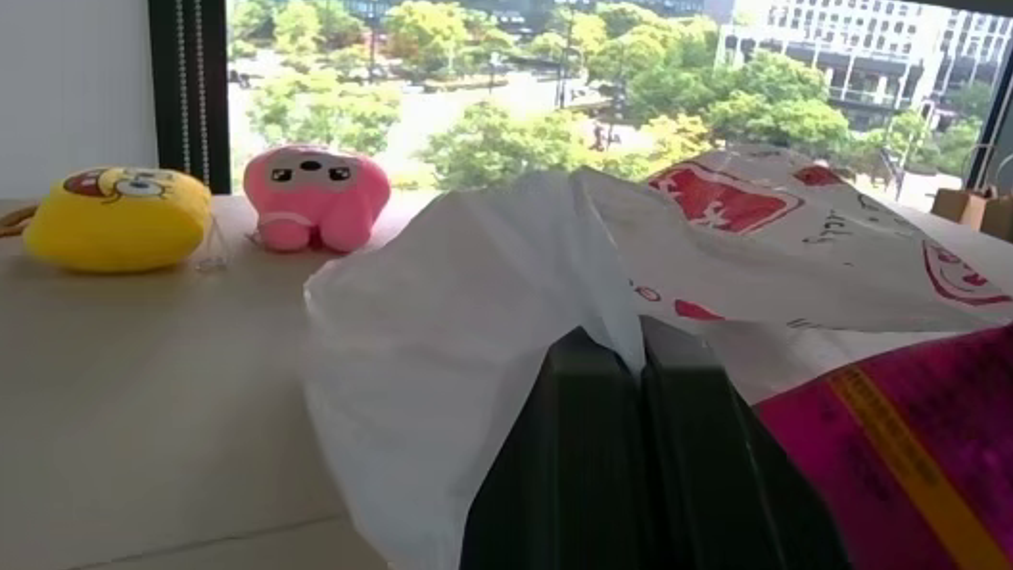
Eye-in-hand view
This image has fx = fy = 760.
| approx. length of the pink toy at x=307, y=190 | 9 cm |
